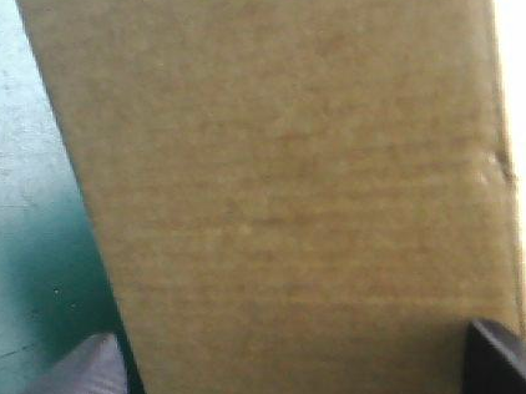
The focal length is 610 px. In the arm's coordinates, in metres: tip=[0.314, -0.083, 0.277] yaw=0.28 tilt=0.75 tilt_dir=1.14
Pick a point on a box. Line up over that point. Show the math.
Box: at (313, 130)
Going straight down, the gripper lands at: (222, 366)
Error right in the picture: about -0.001 m
Error up in the picture: about 0.046 m
Picture right, in the arm's axes = (cos(yaw), sin(yaw)) = (cos(0.28), sin(0.28)) = (0.961, 0.276)
Picture up, in the arm's axes = (-sin(yaw), cos(yaw)) = (-0.276, 0.961)
Move = error right * picture right + error up * picture up = -0.001 * (0.961, 0.276) + 0.046 * (-0.276, 0.961) = (-0.014, 0.044) m
Goal = tip + move = (0.314, -0.083) + (-0.014, 0.044) = (0.300, -0.039) m
Length of the move = sqrt((-0.014)^2 + 0.044^2) = 0.046 m
Already lined up (within 0.02 m)? 0.046 >= 0.02, so no
